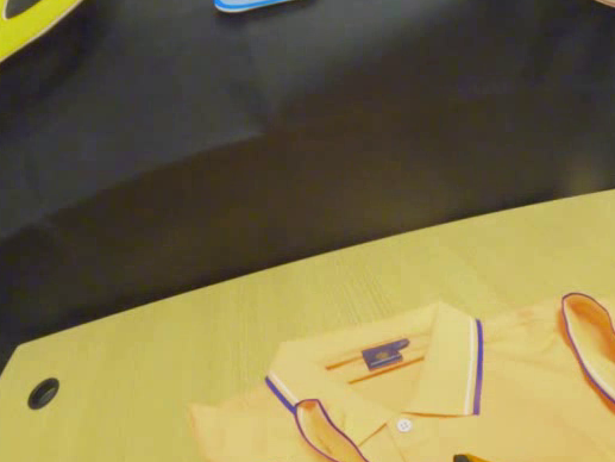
please estimate depth for the point at <395, 295>
A rough figure will do. 36 cm
Which one's further back, the point at <56, 326> or the point at <93, 175>? the point at <56, 326>
The point at <230, 181> closer than 90 cm to the lens? (yes/no) yes
Based on this photo, what's the distance between the point at <516, 185> and the point at <93, 175>? A rough figure will do. 56 cm
How far off is the point at <382, 251> from whoever took this picture? A rough figure will do. 45 cm
Tell me the distance from the camera to the point at <516, 185>. A rough figure will do. 46 cm
Compute the depth of the point at <75, 130> in camera coordinates. A rough figure will do. 41 cm
The point at <395, 295> is how far from the point at <382, 251>? A rough figure will do. 10 cm
